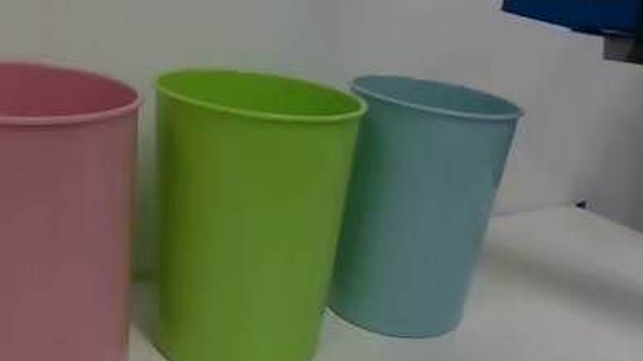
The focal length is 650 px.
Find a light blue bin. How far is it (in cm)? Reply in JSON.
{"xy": [420, 226], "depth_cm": 54.8}
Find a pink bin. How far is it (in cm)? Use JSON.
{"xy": [25, 242], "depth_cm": 35.8}
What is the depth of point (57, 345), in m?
0.399
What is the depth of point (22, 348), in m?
0.387
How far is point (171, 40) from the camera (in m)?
0.541
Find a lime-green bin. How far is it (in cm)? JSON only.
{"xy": [249, 216], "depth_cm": 43.8}
